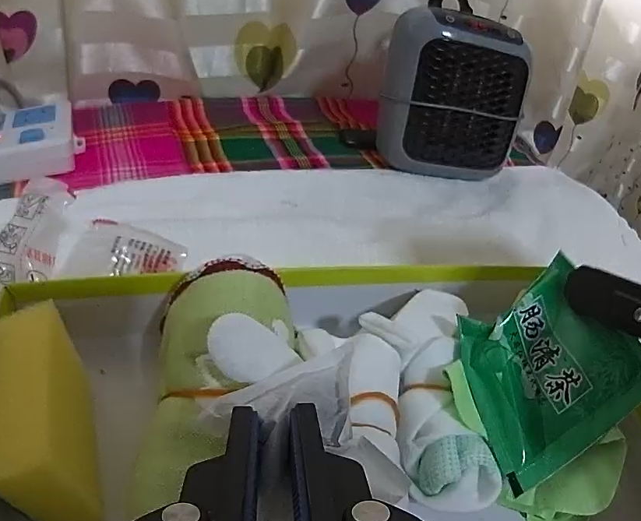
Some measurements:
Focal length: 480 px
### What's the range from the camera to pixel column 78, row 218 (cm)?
Around 25.2 cm

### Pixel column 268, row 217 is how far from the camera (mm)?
Around 286 mm

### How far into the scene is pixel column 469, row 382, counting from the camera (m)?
Around 0.162 m

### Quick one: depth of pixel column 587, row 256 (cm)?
Around 32.6 cm

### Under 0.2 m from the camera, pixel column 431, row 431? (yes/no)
Yes

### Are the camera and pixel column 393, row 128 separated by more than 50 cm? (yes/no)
No

